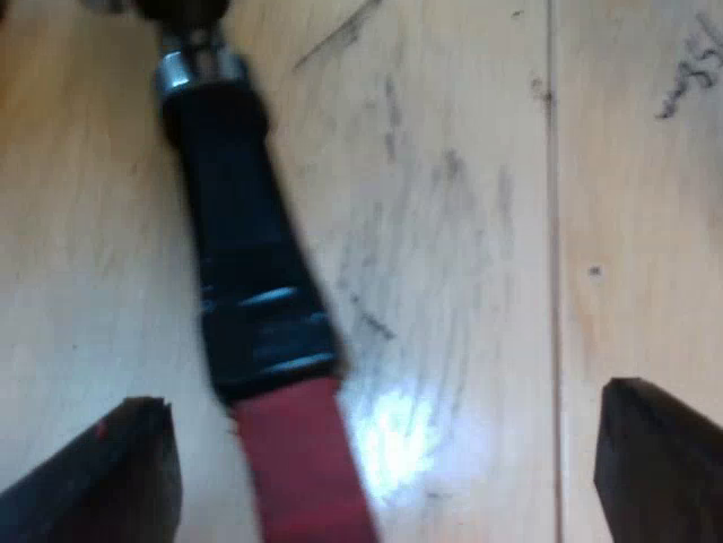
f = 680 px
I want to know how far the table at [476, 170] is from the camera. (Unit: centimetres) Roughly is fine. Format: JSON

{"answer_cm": 29}

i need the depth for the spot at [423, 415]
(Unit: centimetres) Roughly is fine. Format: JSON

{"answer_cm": 26}

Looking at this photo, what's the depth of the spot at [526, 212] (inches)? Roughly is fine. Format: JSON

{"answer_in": 11}

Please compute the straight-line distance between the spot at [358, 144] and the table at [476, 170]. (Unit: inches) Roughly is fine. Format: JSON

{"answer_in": 2}

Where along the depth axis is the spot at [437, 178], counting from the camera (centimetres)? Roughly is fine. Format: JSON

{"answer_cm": 29}

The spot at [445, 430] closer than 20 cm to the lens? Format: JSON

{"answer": false}

